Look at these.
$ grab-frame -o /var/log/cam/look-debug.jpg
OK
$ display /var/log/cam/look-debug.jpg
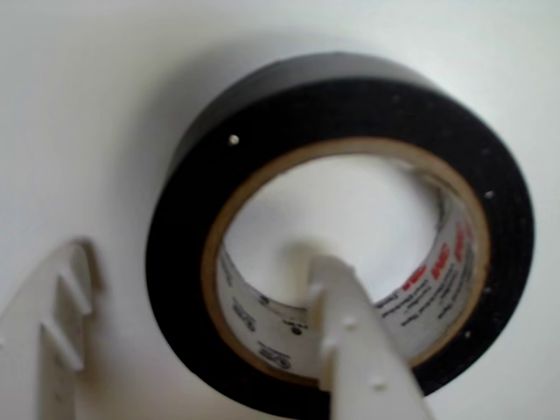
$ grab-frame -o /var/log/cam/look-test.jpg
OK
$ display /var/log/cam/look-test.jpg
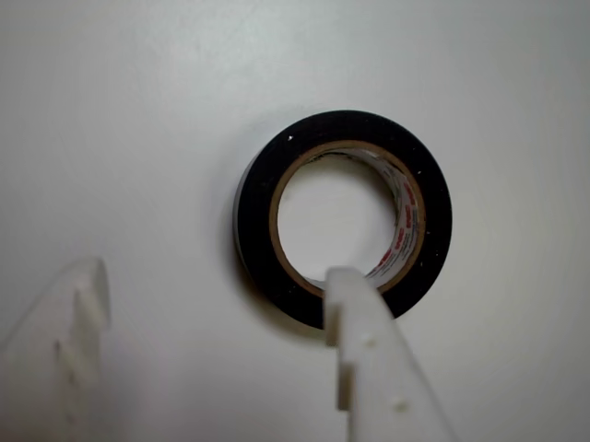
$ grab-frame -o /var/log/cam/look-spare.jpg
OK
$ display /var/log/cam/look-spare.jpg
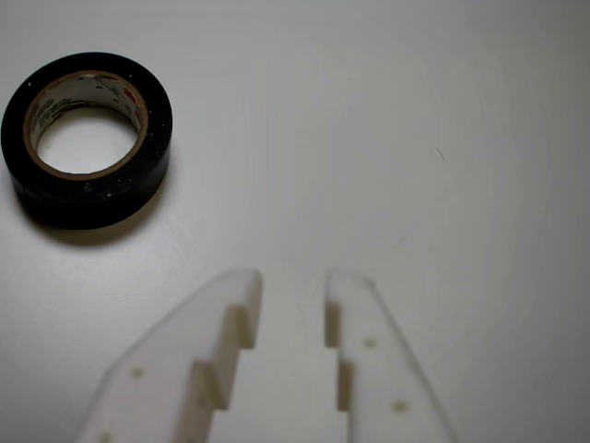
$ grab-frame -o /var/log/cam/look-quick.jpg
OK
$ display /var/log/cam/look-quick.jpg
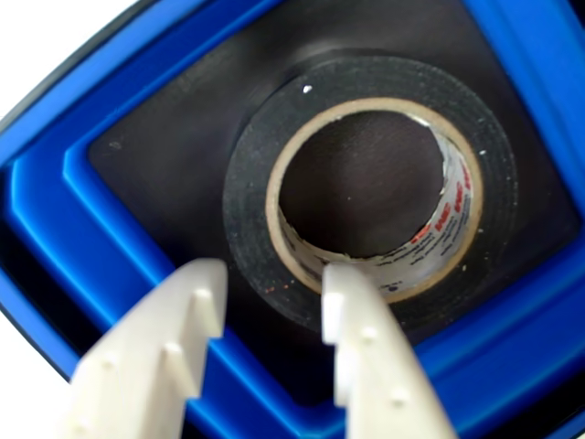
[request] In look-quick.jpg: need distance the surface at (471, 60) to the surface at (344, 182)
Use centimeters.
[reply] 9.3 cm
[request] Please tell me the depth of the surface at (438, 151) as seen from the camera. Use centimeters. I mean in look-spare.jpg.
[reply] 19.2 cm
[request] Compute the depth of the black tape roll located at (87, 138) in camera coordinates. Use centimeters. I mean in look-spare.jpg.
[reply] 16.2 cm
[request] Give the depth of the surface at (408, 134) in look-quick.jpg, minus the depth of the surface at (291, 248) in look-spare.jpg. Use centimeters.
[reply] -3.5 cm
